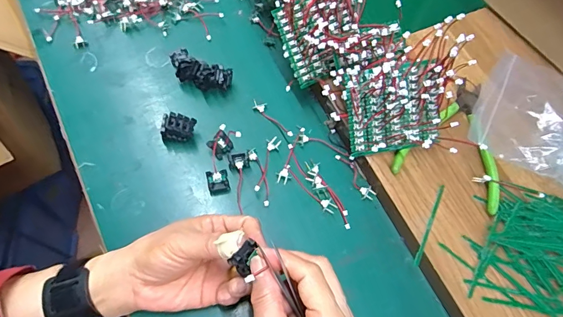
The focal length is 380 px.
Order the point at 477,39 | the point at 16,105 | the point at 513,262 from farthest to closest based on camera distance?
the point at 16,105, the point at 477,39, the point at 513,262

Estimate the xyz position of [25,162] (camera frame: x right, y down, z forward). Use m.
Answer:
(-0.454, 0.007, 0.676)

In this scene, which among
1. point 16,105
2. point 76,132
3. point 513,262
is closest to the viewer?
point 513,262

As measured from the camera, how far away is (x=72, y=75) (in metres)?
0.416

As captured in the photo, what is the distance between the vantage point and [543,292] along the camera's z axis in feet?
1.112

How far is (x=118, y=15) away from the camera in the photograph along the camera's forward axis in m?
0.446

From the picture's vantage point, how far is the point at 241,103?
1.387 feet

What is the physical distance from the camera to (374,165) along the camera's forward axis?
14.91 inches

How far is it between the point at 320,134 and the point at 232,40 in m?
0.159

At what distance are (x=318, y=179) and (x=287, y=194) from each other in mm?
35

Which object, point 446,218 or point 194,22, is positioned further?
point 194,22

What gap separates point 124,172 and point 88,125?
0.065 meters

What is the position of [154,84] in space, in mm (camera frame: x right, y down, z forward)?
(-141, -82, 423)

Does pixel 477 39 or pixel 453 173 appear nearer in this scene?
pixel 453 173

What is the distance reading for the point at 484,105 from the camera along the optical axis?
1.343 feet

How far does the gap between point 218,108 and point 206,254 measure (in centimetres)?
18.4

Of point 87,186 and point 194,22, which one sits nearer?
point 87,186

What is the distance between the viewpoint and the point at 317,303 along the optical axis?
24.2 centimetres

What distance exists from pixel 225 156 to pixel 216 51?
13.6 centimetres

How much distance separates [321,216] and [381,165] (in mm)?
78

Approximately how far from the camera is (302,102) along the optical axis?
1.401 ft

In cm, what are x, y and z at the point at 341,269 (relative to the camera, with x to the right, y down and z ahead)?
(5.7, 10.4, 36.0)

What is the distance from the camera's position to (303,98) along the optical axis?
0.428 m
